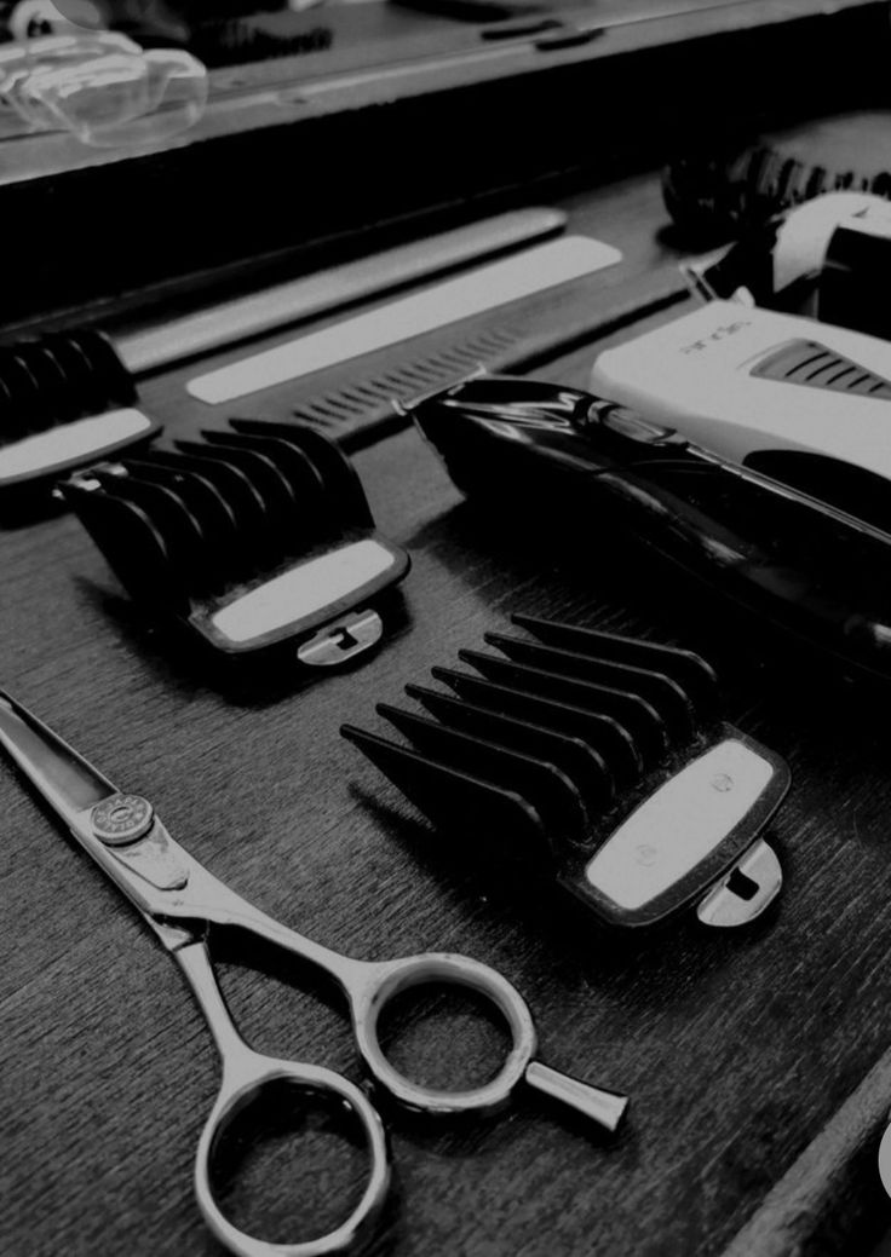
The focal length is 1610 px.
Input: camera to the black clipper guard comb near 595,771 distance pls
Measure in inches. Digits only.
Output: 9.6
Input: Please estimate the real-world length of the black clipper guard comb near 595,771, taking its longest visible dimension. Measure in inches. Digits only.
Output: 2.5
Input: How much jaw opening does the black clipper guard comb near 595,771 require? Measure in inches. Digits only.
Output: 1.5
